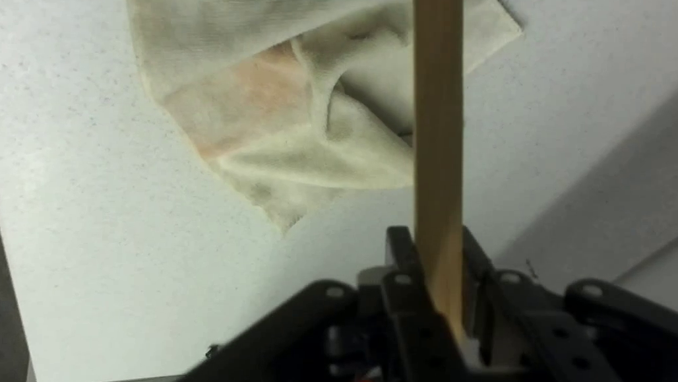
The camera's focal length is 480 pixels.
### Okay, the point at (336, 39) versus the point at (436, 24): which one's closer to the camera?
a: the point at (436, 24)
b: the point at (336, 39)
a

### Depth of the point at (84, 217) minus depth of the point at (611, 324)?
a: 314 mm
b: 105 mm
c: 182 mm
a

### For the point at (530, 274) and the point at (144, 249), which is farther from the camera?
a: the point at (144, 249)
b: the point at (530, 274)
b

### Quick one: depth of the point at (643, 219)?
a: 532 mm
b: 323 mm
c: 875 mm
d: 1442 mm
a

